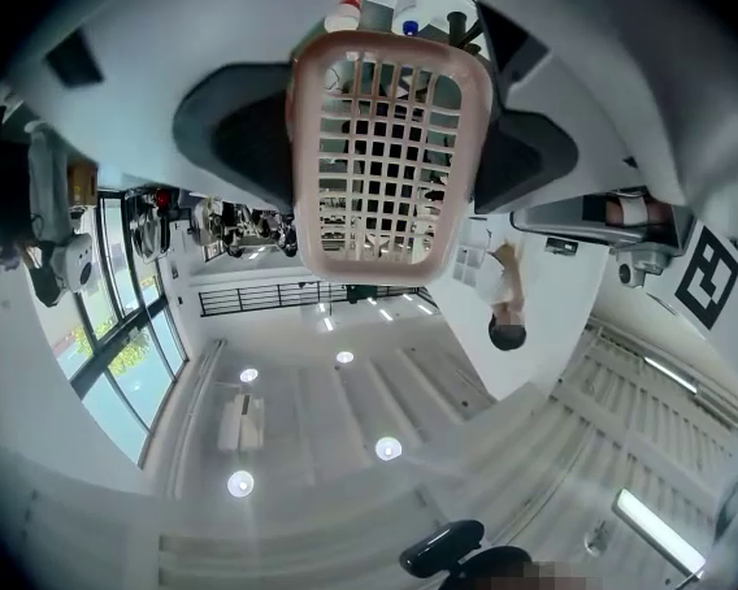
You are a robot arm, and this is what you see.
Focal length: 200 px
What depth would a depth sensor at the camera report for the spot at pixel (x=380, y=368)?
21.7 ft
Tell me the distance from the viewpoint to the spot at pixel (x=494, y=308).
3.4 ft
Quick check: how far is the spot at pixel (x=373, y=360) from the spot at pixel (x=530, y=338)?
19.4 ft
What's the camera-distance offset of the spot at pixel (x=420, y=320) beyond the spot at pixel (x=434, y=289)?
10.3 ft
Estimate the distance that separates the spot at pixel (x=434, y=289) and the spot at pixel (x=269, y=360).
19.1 ft
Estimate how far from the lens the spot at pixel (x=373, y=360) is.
23.1 ft
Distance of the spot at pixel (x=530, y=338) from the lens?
5.5 ft
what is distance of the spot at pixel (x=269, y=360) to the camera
20.5 ft
